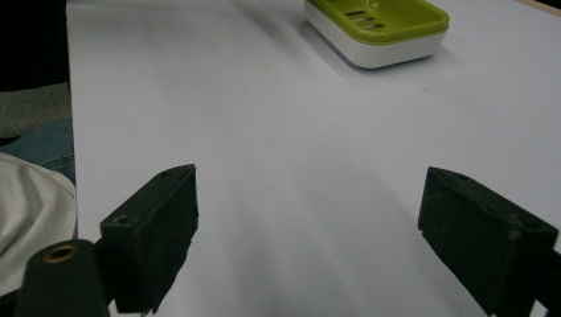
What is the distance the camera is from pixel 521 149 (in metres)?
0.193

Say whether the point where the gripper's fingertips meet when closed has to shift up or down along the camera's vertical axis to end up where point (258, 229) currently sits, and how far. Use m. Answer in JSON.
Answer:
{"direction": "down", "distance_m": 0.033}

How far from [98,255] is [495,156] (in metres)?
0.223

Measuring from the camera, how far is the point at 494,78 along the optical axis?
244 millimetres

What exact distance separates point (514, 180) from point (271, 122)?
0.160 meters

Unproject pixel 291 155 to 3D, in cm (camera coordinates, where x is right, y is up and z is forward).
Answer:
(0.8, 0.2, 19.2)

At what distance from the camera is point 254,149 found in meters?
0.196

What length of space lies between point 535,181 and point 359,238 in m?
0.120

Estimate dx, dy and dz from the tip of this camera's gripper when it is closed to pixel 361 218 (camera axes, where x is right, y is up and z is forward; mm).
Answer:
(37, -27, 49)

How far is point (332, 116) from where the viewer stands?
21.6 centimetres

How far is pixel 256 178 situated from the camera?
18.1cm

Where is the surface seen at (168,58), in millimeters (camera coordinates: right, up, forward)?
(-106, 95, 273)

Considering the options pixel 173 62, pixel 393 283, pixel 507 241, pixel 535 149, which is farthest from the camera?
pixel 173 62

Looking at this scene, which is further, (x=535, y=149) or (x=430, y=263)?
(x=535, y=149)

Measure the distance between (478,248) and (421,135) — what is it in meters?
0.144

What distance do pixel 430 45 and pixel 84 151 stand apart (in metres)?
0.287

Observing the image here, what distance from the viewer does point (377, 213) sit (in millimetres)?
163

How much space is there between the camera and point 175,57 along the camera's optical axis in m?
0.274

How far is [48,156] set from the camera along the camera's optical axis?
0.235 m

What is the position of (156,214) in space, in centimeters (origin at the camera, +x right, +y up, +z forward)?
(-3.0, -1.4, 7.0)

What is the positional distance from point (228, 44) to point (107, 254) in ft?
0.856

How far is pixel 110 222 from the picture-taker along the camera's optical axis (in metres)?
0.064

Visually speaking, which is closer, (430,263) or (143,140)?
(430,263)

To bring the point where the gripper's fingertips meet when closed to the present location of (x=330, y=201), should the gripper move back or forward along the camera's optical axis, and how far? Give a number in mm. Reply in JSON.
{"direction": "forward", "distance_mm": 56}

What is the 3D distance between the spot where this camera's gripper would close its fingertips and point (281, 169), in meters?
0.073

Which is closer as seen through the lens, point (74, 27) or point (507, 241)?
point (507, 241)

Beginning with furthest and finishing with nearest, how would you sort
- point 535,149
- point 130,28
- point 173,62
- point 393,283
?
point 130,28
point 173,62
point 535,149
point 393,283
